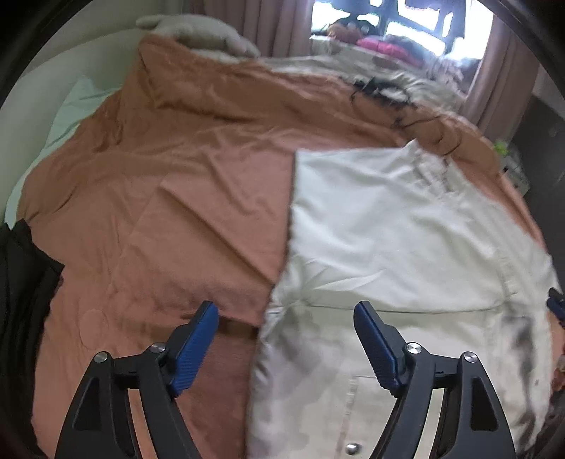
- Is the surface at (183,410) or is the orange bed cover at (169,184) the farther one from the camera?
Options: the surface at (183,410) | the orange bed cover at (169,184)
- the orange bed cover at (169,184)
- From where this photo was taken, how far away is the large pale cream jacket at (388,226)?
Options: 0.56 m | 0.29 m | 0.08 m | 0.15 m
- 0.29 m
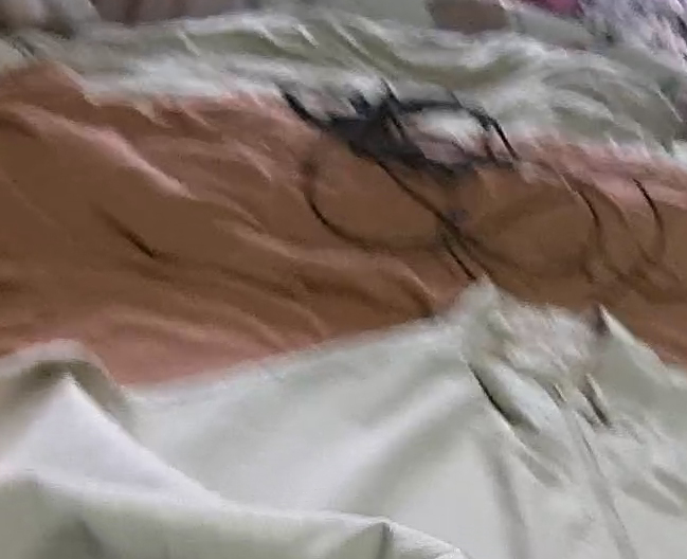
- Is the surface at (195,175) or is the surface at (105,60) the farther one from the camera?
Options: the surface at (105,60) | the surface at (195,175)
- the surface at (105,60)
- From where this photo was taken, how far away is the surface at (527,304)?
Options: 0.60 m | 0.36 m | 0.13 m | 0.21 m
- 0.60 m
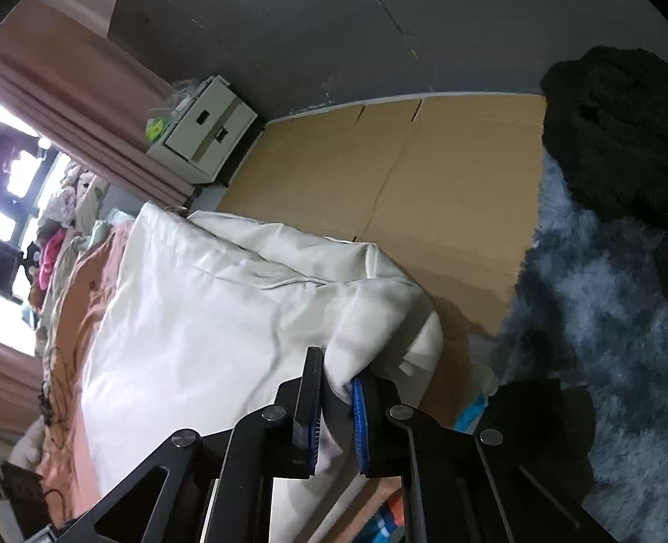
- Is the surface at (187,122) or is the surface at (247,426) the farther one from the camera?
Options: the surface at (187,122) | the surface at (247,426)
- the surface at (187,122)
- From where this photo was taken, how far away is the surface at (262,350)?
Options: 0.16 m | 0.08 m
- 0.16 m
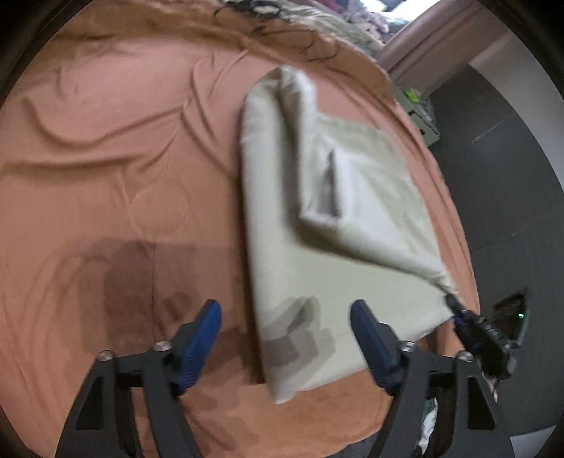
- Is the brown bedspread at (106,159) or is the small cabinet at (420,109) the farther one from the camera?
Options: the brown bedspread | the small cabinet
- the small cabinet
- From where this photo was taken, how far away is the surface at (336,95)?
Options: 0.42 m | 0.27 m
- 0.42 m
